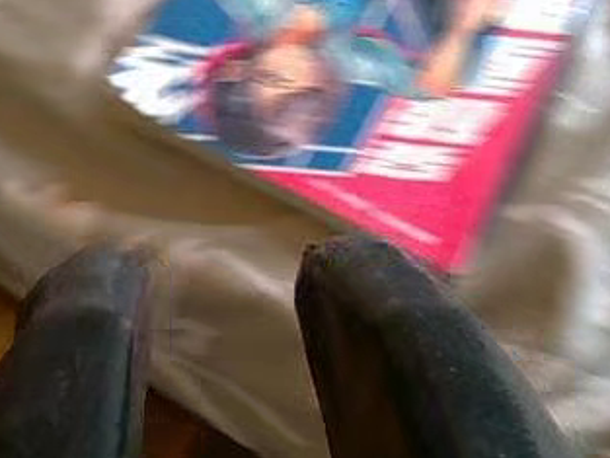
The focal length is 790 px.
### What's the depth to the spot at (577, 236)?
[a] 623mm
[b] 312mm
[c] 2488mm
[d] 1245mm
[b]

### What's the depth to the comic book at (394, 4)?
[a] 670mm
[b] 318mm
[b]

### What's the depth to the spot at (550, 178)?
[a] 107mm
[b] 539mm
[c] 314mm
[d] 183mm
[c]

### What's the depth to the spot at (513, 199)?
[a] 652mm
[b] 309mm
[b]

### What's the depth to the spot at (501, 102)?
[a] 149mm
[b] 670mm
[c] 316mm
[c]

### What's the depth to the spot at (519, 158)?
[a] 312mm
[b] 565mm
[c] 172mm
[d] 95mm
[a]

